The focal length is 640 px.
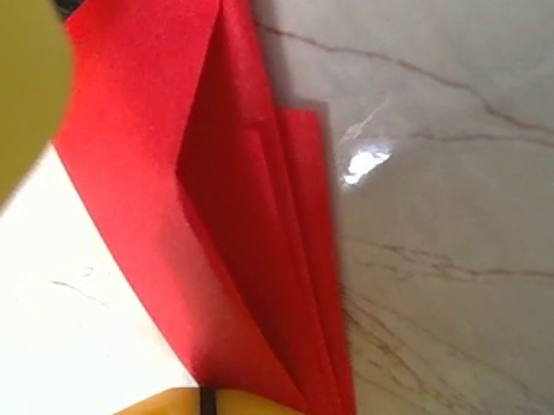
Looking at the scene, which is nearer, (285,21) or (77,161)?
(285,21)

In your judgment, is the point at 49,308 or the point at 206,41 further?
the point at 49,308

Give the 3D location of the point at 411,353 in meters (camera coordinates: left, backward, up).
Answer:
(-0.013, -0.067, -0.015)

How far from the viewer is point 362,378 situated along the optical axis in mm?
74

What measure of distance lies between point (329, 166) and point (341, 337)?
0.02m

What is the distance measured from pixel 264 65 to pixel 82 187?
0.04m

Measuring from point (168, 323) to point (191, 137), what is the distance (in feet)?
0.11

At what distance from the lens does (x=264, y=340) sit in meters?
0.08

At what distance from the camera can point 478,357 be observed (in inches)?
2.45

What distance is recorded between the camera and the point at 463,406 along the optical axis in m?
0.07

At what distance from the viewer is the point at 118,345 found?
0.11 m

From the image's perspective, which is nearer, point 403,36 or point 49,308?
point 403,36

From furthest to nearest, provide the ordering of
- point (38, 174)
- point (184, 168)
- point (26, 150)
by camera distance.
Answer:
1. point (38, 174)
2. point (184, 168)
3. point (26, 150)

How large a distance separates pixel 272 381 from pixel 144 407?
1.7 centimetres

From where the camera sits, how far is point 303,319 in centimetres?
7.2

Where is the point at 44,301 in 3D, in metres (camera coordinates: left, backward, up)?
(0.046, -0.122, -0.019)

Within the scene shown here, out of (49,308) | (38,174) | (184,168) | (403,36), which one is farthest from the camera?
(49,308)

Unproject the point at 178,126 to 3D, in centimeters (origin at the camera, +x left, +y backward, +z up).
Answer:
(1.1, -6.9, 0.9)

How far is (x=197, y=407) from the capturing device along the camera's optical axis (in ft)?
0.27

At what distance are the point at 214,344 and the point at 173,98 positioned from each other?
34 millimetres

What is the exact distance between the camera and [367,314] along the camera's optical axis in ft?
0.23

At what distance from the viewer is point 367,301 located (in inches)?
2.67
